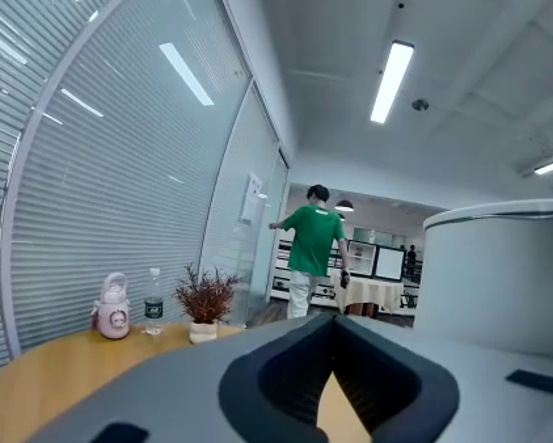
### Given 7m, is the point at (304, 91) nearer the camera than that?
Yes

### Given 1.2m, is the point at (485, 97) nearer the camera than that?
No

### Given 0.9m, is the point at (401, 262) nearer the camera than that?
No

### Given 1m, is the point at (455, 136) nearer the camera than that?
No

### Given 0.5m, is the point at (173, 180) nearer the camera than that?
No

